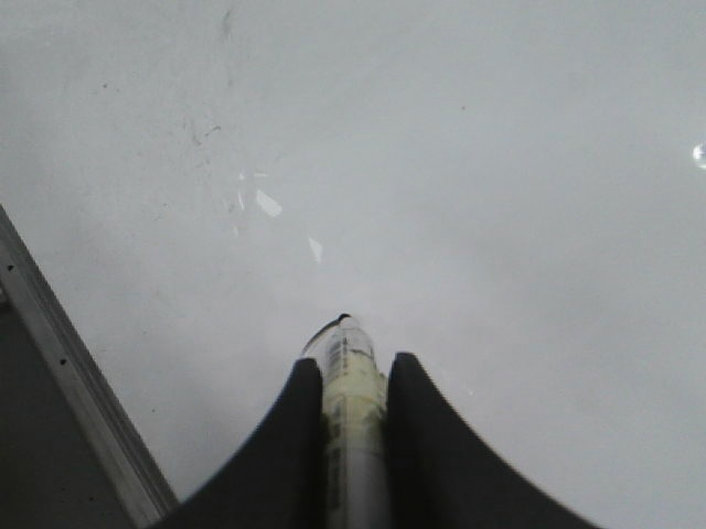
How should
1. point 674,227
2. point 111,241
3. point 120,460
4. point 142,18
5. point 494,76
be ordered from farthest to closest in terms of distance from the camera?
point 142,18 > point 111,241 > point 120,460 > point 494,76 > point 674,227

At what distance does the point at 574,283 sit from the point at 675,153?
0.159ft

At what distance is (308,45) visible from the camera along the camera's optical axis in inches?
8.74

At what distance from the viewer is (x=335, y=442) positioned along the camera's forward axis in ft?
0.306

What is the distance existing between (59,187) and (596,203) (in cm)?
23.8

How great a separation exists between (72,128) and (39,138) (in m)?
0.023

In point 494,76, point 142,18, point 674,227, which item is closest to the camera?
point 674,227

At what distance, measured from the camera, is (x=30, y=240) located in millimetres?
262

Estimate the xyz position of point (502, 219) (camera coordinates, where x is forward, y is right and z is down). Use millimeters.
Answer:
(178, 48, -11)

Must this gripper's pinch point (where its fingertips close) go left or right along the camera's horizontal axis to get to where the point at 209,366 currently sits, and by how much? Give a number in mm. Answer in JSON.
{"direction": "left", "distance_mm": 58}

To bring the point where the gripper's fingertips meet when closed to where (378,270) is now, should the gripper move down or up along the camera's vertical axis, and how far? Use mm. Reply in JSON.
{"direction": "up", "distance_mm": 26}

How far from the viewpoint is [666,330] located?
0.154 m

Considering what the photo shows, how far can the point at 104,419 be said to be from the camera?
21.9 centimetres

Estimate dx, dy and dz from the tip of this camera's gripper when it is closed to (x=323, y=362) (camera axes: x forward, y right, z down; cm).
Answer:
(7.6, -1.3, 0.7)

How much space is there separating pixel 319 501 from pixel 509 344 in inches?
3.99

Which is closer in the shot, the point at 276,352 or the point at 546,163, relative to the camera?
the point at 546,163

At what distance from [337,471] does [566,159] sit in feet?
0.423

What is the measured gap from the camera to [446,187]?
187mm

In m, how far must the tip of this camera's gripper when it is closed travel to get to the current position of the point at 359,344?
0.067

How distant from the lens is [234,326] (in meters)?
0.209

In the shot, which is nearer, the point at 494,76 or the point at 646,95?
the point at 646,95

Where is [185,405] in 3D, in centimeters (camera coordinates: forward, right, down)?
(21.0, -6.6, 5.9)

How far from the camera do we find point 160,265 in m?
0.229

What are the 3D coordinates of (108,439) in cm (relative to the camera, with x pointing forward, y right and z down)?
(21.4, -9.8, 7.3)

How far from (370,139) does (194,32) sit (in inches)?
4.27

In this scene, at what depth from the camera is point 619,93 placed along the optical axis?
0.171 m

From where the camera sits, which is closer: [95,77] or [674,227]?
[674,227]
